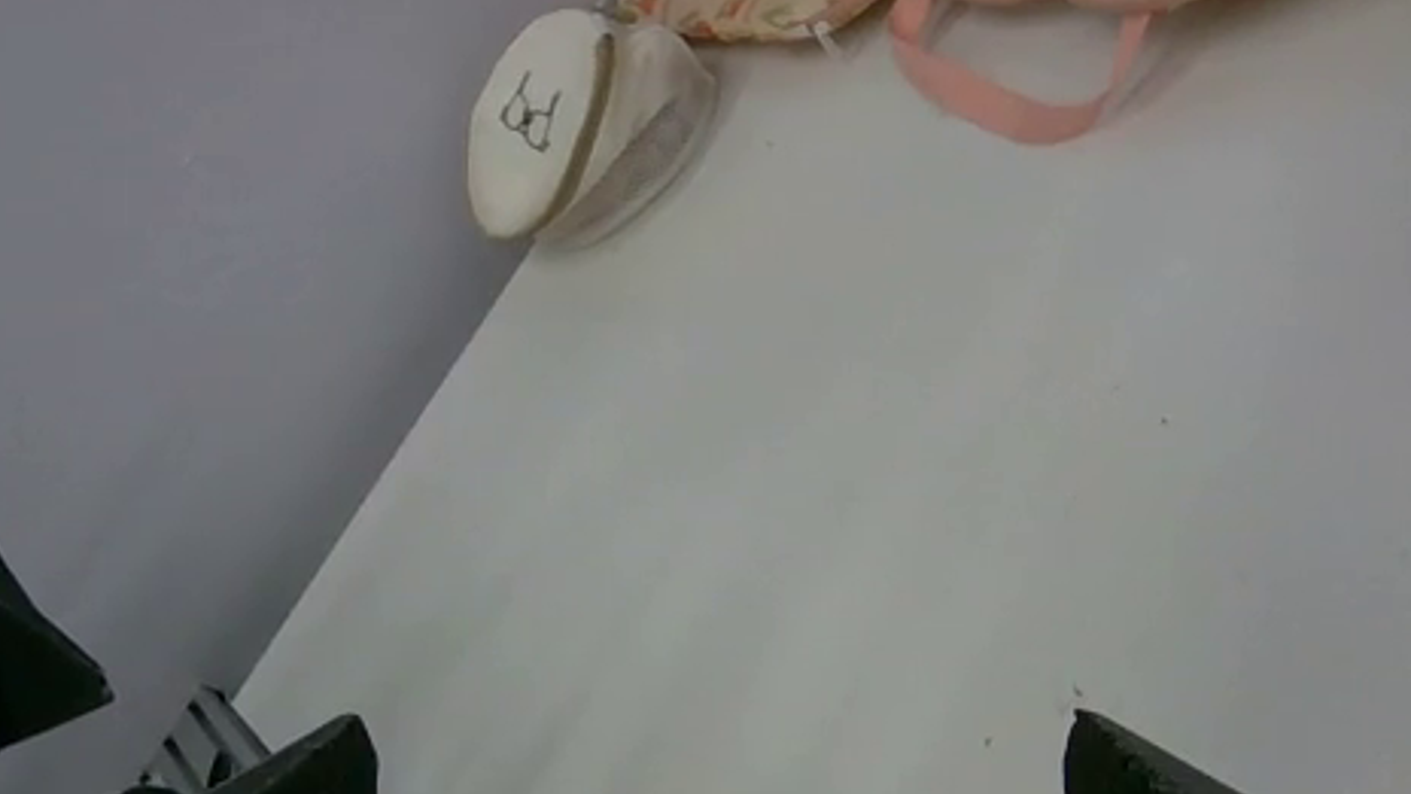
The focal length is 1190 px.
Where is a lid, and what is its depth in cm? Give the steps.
Position in the image: (536, 114)
Opposite edges: (497, 234), (572, 9)
Size in the image = √((572 − 497)² + (234 − 9)²) = 237 px
Physical size ≈ 14.8 cm
Depth = focal length × physical size ÷ size in the image = 1190 × 14.8 ÷ 237 = 74.3 cm
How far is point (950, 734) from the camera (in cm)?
44.0
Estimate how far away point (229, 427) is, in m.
0.809
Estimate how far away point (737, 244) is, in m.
0.682
